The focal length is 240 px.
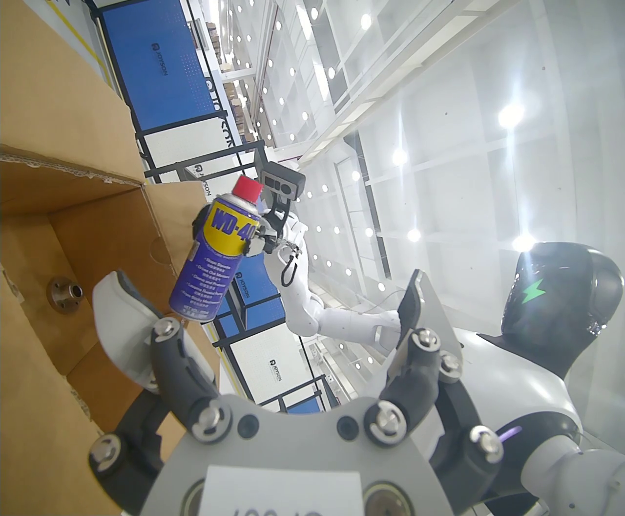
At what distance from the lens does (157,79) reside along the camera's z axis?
8.116ft

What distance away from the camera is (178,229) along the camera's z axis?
1.392ft

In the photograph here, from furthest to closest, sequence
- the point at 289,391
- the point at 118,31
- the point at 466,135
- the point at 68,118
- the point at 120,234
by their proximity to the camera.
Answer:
the point at 466,135 → the point at 118,31 → the point at 289,391 → the point at 120,234 → the point at 68,118

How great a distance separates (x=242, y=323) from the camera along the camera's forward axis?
112.6 cm

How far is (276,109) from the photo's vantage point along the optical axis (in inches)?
295.00

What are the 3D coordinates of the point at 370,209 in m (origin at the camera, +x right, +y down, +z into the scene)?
(1.868, -1.368, 6.025)

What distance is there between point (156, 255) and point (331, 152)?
7.05m

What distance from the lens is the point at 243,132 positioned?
7.58 meters

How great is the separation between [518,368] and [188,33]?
3.77m

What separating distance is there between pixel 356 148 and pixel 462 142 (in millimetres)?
2637

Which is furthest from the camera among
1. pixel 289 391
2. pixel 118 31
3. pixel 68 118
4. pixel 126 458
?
pixel 118 31

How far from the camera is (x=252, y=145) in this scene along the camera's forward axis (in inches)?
36.90

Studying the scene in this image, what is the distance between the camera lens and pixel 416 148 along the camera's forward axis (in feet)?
14.81

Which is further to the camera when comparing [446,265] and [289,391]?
[446,265]

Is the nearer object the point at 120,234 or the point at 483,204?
the point at 120,234

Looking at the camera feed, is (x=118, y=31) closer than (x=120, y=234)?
No

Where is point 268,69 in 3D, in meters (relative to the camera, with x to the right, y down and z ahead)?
(-0.919, -5.938, 6.960)

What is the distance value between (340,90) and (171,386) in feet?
22.69

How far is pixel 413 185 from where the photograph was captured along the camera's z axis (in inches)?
187.57

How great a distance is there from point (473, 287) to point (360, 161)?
12.529 ft

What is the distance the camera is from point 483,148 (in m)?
3.55

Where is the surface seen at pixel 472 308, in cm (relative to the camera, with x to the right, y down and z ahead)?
(333.6, 88.3, 434.9)

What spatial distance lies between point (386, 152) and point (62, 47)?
19.226 ft
